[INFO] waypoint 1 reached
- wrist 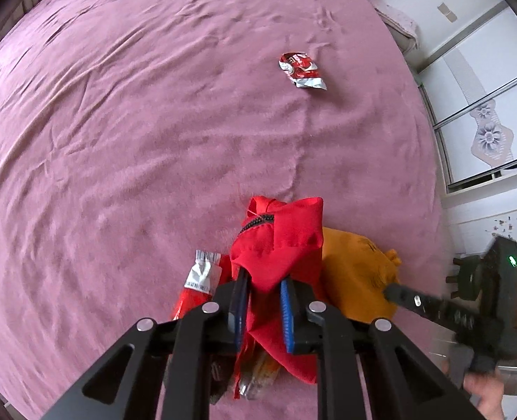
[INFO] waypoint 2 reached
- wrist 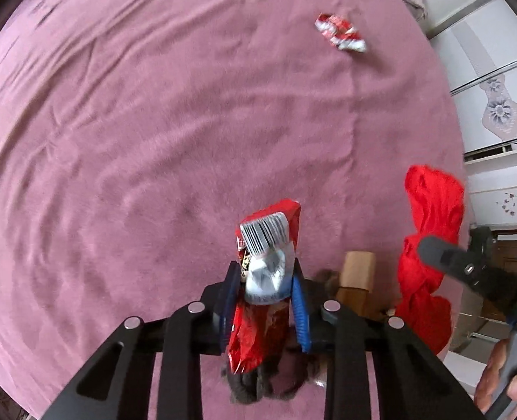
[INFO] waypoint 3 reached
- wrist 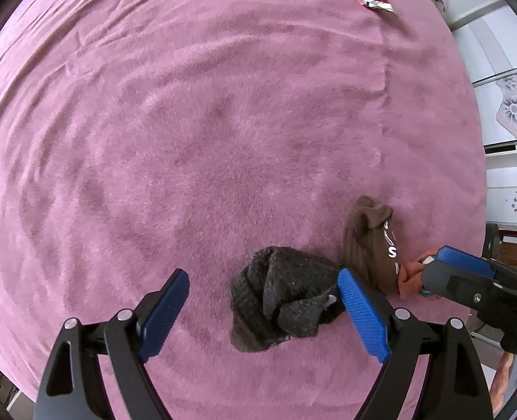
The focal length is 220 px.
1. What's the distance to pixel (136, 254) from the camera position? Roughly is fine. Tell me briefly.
Pixel (136, 254) has a depth from the camera of 125 mm.
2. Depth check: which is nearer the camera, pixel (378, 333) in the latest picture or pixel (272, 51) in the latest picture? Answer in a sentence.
In the comparison between pixel (378, 333) in the latest picture and pixel (272, 51) in the latest picture, the closer to the camera is pixel (378, 333) in the latest picture.
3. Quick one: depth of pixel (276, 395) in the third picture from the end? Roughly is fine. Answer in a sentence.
Looking through the camera, pixel (276, 395) in the third picture from the end is about 178 mm away.
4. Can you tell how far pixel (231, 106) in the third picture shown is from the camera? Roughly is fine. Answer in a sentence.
The range from the camera to pixel (231, 106) in the third picture shown is 139 mm.
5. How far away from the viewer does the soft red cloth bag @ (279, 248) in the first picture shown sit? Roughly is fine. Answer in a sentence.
The distance between the lens and the soft red cloth bag @ (279, 248) in the first picture shown is 109 mm.
